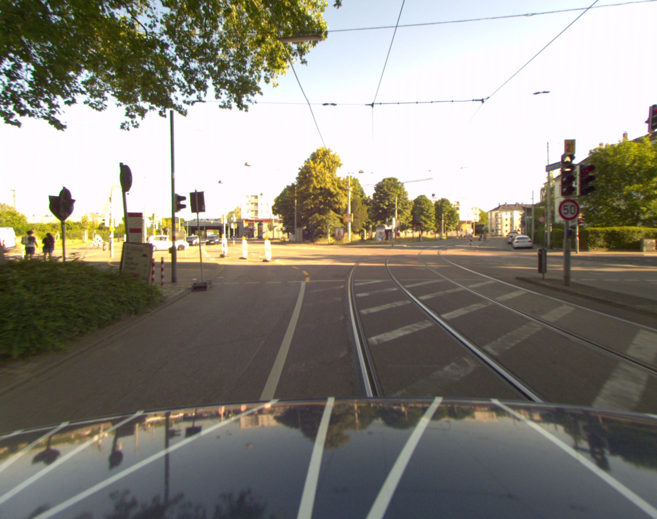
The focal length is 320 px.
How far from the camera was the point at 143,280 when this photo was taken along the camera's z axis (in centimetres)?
711

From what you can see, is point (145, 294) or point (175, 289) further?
point (175, 289)

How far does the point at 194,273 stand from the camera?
13.7 meters

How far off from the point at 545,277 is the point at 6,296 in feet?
46.0

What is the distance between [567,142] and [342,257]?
46.5 ft

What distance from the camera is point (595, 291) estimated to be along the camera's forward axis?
820 centimetres

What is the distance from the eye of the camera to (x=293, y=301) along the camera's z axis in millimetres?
7947

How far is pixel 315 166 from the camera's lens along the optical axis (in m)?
46.5

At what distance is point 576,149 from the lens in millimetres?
8108

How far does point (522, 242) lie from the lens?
3336cm

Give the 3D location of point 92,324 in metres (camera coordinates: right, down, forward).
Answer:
(-3.86, 1.05, 5.31)

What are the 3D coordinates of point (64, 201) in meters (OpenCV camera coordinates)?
(-8.25, -1.82, 9.89)

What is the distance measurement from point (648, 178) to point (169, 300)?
124 ft

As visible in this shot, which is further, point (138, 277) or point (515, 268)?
point (515, 268)

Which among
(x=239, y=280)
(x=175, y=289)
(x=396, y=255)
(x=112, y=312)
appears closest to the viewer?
(x=112, y=312)

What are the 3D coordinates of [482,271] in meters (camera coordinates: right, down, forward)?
(6.30, 0.46, 13.04)

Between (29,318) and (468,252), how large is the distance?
2524cm

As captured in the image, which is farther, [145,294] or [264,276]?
[264,276]

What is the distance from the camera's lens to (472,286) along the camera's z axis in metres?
9.55

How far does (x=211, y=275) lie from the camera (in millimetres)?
13559

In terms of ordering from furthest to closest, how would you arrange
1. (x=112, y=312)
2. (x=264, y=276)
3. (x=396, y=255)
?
(x=396, y=255) > (x=264, y=276) > (x=112, y=312)

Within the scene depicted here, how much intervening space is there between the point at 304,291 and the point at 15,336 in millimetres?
6103

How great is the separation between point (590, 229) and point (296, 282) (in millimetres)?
27552
